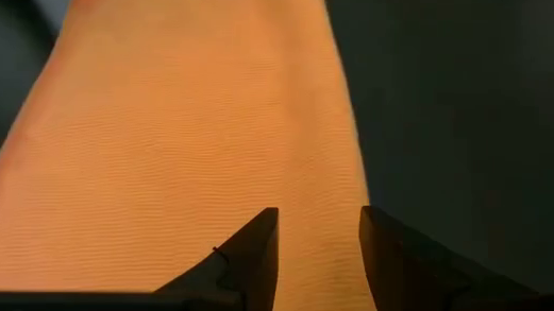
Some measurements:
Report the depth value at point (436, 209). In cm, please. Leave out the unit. 14.0
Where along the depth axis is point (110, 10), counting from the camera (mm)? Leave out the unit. 268
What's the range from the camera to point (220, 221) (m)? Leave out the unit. 0.152
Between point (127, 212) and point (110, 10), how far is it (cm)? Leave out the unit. 18.4
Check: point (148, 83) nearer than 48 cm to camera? Yes
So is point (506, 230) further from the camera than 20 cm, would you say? No
